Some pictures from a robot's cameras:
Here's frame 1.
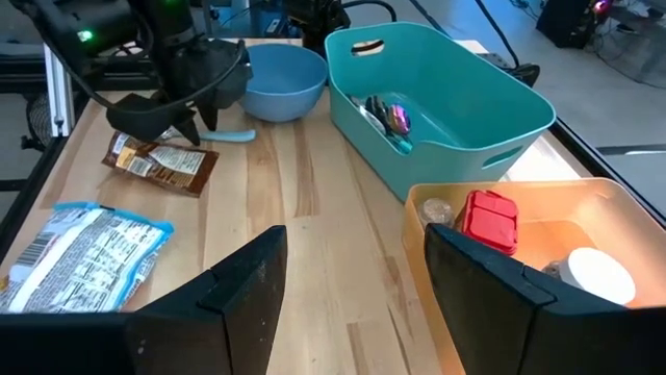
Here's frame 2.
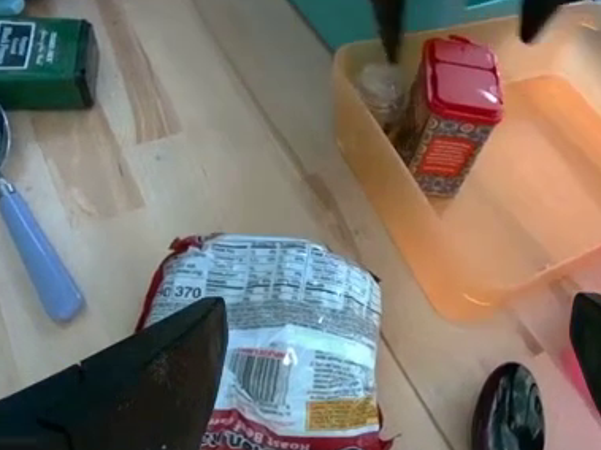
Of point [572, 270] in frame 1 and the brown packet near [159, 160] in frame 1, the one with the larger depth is the brown packet near [159, 160] in frame 1.
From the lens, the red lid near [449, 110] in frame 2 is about 11.4 in away.
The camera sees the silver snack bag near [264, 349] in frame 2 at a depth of 9.7 in.
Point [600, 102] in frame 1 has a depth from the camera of 92.1 in.
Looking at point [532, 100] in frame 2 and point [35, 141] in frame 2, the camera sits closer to point [35, 141] in frame 2.
